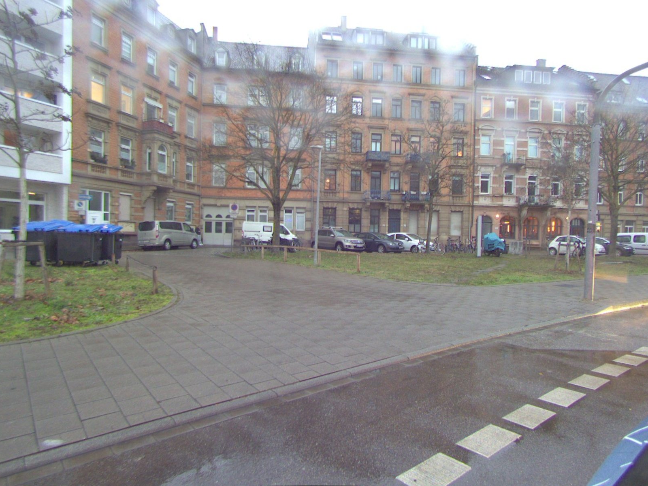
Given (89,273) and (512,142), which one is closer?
(89,273)

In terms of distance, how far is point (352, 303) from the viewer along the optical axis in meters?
8.19

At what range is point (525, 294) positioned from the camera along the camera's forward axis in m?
10.3

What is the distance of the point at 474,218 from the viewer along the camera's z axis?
132 feet

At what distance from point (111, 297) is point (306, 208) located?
3057 cm

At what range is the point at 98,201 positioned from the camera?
2402 centimetres

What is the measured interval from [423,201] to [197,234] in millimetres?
21303

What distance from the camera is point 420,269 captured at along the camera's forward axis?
51.0 ft

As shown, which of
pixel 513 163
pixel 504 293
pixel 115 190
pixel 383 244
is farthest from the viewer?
pixel 513 163

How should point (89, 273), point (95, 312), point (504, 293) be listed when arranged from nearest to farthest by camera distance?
point (95, 312) → point (504, 293) → point (89, 273)

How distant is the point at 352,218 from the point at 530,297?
34061mm

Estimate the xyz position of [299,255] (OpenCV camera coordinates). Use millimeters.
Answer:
(-1312, 642, 21923)

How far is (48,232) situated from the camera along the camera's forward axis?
1354 cm

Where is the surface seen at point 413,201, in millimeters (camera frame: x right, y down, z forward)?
(8662, -3865, 39240)

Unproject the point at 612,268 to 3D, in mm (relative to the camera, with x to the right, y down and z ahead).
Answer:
(13069, 1092, 18507)

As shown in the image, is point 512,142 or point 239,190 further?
point 512,142

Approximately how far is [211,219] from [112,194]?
34.9ft

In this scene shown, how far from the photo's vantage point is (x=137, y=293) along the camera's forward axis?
27.8 feet

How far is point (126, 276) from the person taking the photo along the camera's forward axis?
10.9 metres

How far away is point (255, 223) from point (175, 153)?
889cm

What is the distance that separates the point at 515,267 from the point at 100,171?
25421 millimetres

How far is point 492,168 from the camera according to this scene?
40343 millimetres

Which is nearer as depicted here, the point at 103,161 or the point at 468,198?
the point at 103,161
